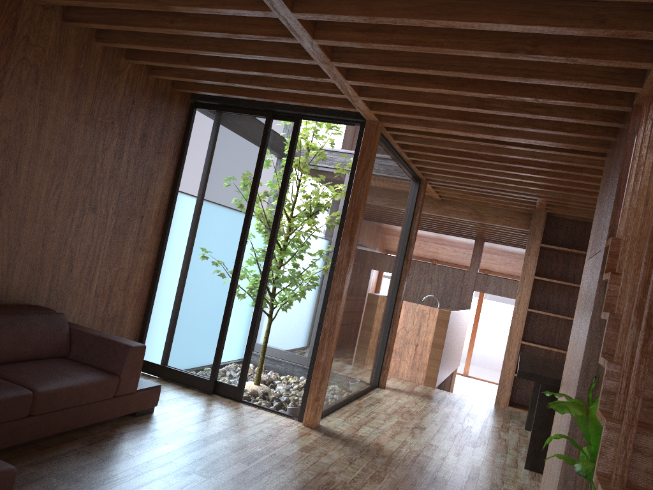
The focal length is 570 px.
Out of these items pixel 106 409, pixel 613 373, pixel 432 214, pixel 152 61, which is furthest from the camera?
pixel 432 214

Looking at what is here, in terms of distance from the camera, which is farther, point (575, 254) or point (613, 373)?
point (575, 254)

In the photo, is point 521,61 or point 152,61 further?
point 152,61

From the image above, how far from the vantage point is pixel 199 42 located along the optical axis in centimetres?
343

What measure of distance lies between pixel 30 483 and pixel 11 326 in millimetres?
993

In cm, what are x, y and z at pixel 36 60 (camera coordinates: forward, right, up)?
(330, -175, 109)

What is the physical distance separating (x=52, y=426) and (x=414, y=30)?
8.76ft

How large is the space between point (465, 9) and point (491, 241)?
709 cm

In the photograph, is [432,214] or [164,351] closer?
[164,351]

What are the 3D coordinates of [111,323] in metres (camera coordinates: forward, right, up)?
(4.33, -1.72, -0.58)

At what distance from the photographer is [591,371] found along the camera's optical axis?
279 centimetres

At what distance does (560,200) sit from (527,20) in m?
3.76

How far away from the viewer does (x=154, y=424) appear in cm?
349

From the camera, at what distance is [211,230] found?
4.57 metres

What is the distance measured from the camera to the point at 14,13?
3121 millimetres

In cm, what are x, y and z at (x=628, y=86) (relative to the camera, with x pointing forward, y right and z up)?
(264, 137, 76)

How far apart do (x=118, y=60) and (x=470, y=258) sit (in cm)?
666

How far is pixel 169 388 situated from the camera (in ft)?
14.3

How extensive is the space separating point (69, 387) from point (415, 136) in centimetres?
309

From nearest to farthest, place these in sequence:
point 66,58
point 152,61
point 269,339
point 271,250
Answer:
point 66,58
point 152,61
point 271,250
point 269,339

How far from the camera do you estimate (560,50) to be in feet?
8.16

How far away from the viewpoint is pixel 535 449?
13.8 ft

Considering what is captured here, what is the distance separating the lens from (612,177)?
311cm
